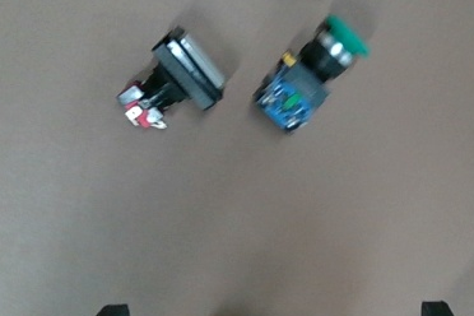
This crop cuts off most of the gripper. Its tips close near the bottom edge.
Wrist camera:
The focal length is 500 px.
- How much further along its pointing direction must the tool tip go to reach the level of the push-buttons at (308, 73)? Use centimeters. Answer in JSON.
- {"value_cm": 16.4}
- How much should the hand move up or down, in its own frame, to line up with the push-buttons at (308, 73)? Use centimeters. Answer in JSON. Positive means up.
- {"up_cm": 7.9}
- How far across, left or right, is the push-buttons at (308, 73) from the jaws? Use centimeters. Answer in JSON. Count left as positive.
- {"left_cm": -1.2}
